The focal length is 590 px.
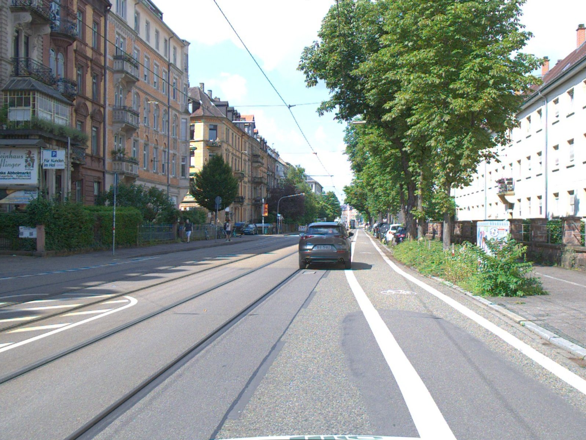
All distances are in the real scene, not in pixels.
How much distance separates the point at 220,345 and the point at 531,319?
5392 mm

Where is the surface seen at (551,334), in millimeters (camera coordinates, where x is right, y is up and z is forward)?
(3731, -1572, 8455)

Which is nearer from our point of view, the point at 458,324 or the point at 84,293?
the point at 458,324

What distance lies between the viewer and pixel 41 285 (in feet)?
47.4

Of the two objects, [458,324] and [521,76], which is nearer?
[458,324]

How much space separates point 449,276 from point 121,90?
38.3 metres

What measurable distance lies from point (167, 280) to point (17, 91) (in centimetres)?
2087

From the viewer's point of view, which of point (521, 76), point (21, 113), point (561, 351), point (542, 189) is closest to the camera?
point (561, 351)

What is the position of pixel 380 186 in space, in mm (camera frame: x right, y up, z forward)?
(7732, 2779, 51865)

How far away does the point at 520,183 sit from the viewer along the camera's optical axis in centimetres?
4746

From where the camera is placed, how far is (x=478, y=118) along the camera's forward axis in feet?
60.9

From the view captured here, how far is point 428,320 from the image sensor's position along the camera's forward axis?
9.42 metres

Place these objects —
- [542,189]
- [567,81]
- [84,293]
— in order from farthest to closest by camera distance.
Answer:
[542,189]
[567,81]
[84,293]

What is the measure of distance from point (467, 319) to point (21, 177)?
21.4 m

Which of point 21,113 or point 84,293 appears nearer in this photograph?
point 84,293

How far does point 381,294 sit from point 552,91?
32.3 meters

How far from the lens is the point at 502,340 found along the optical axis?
802 centimetres

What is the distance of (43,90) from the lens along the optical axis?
3283 cm

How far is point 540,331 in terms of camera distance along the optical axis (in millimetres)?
8773

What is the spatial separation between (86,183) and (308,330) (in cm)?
3667

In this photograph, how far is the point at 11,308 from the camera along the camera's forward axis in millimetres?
10782

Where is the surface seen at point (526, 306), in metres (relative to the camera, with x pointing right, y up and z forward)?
(4.33, -1.53, 10.90)

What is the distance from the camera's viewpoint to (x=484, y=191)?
60.8 metres
